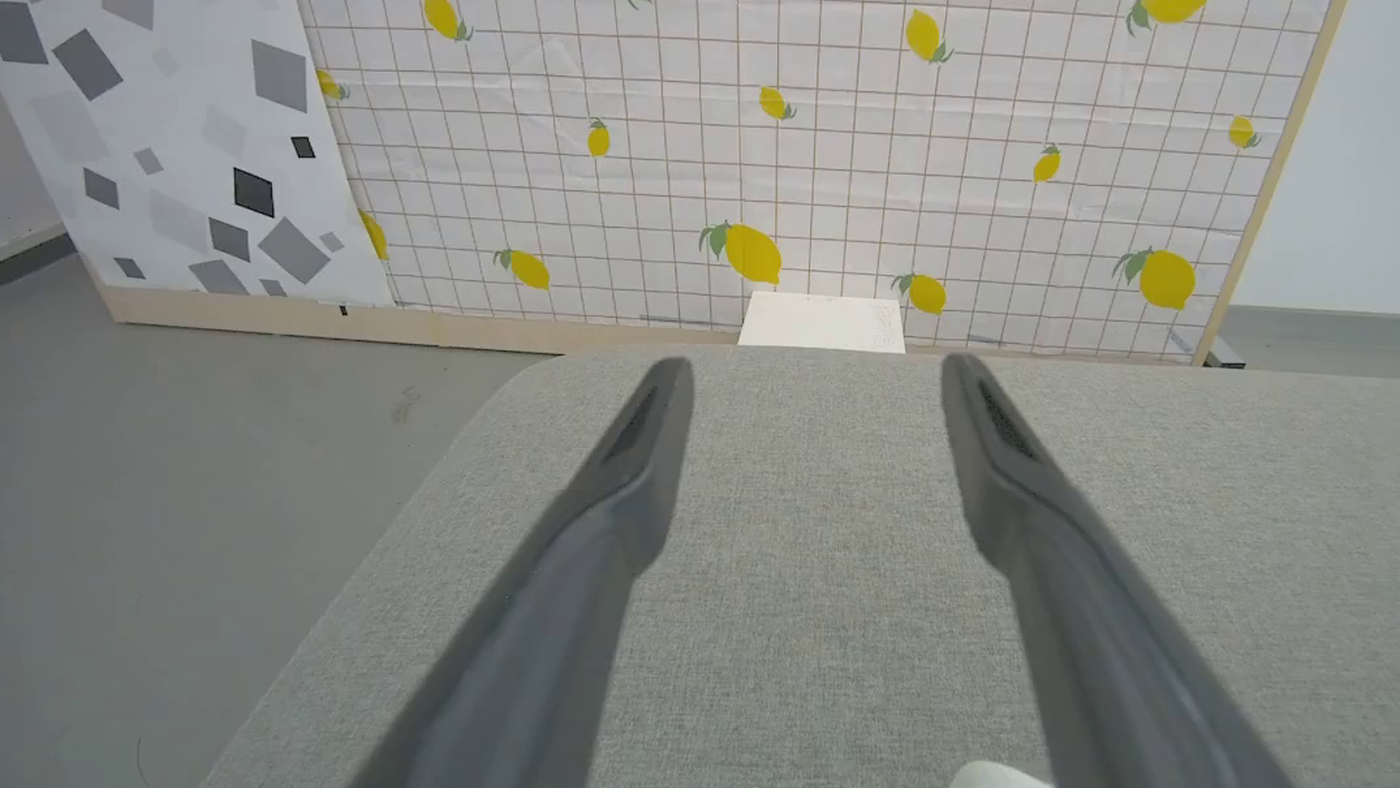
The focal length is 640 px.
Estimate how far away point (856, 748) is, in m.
0.20
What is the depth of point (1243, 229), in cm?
81.8
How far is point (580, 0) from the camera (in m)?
0.73
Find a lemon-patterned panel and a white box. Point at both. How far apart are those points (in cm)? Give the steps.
Lemon-patterned panel: pixel (808, 119), depth ≈ 79.0 cm
White box: pixel (821, 322), depth ≈ 85.4 cm
Difference in the image plane ≈ 25.0 cm
Depth difference = 85.4 - 79.0 = 6.4 cm
Distance = sqrt(difference in the image plane^2 + depth difference^2) = sqrt(25.0^2 + 6.4^2) = 25.8 cm
